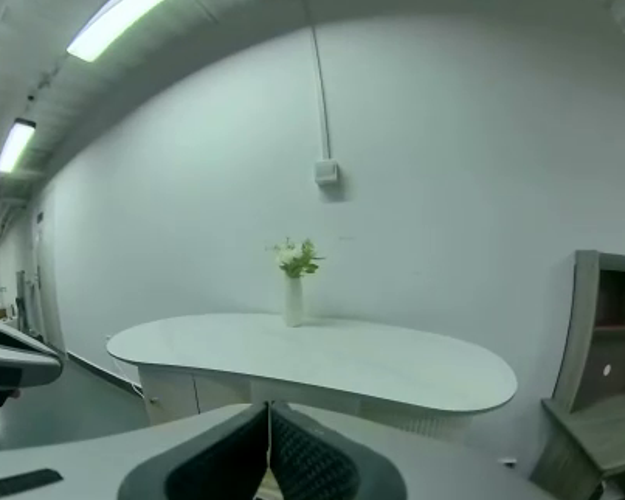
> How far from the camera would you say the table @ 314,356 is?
~22.2 inches.
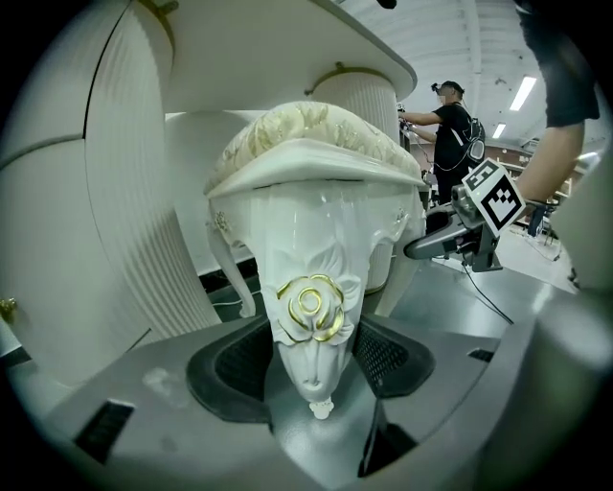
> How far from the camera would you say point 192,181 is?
~14.9 inches.
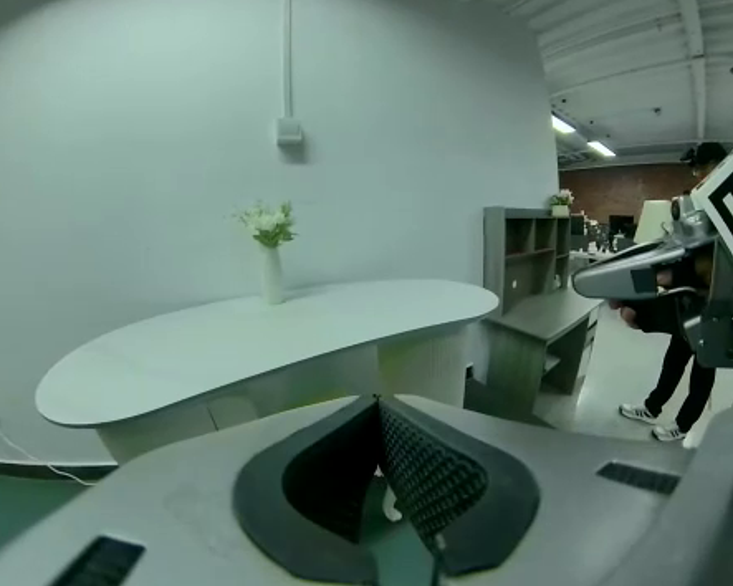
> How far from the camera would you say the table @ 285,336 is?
~21.3 inches.
